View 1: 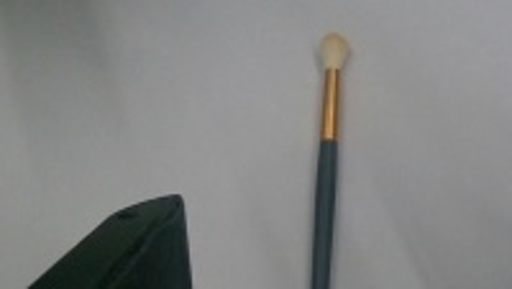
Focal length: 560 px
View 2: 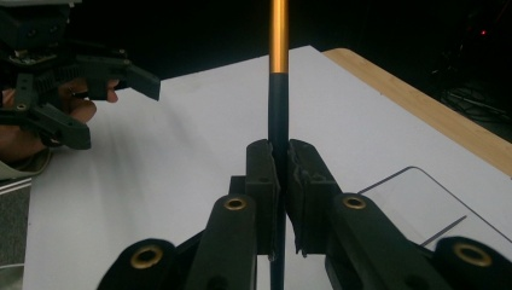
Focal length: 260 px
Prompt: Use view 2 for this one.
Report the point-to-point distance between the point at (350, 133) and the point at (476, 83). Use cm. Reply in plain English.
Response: The real-world distance between the point at (350, 133) and the point at (476, 83) is approximately 183.8 cm.

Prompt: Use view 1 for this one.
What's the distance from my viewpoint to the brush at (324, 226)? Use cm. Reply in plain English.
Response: The camera depth at the brush at (324, 226) is 21.3 cm.

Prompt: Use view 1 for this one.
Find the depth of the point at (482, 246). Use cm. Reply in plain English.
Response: The camera depth at the point at (482, 246) is 20.4 cm.

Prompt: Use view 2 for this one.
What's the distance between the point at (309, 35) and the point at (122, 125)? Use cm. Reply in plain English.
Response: Measured in 3D, the distance from the point at (309, 35) to the point at (122, 125) is 105.9 cm.

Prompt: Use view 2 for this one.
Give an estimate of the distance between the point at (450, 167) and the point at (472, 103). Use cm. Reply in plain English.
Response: Going straight from the point at (450, 167) to the point at (472, 103) covers 162.1 cm.

